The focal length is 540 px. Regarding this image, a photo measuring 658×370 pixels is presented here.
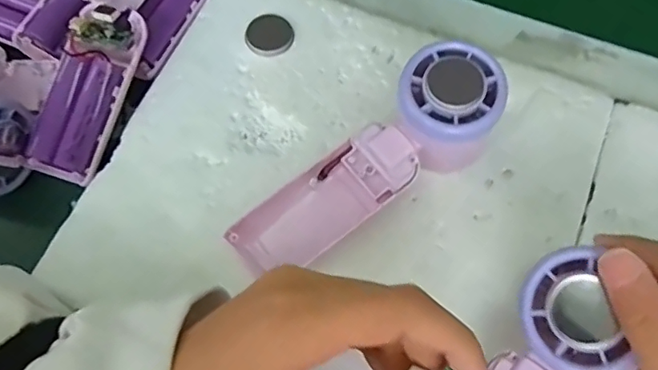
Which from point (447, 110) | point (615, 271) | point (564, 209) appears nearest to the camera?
point (615, 271)

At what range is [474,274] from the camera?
293 millimetres

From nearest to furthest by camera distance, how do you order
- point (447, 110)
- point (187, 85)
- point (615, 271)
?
point (615, 271), point (447, 110), point (187, 85)

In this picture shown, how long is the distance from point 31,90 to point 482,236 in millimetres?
283

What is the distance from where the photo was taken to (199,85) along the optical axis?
0.349m

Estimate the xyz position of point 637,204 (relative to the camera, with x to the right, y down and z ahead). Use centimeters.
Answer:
(18.3, 1.2, 30.6)

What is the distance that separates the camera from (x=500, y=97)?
273 millimetres

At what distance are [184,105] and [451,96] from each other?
0.545 feet

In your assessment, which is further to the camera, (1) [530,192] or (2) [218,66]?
(2) [218,66]

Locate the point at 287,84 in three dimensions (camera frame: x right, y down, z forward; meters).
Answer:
(-0.025, -0.063, 0.346)

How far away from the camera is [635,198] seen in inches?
12.13

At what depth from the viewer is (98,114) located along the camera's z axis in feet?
1.062

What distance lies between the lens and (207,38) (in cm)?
36.1

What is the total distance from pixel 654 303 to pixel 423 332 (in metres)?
0.092

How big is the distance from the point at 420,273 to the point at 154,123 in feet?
0.601

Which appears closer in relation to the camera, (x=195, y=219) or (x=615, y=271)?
(x=615, y=271)

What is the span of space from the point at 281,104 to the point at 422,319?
0.630ft

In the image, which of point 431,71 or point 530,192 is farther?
point 530,192

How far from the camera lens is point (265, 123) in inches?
13.38

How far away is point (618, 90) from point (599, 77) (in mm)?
15

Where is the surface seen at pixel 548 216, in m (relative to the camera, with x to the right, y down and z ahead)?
(0.127, 0.018, 0.304)

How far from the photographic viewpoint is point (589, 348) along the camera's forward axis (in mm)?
218

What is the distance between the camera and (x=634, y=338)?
7.83 inches
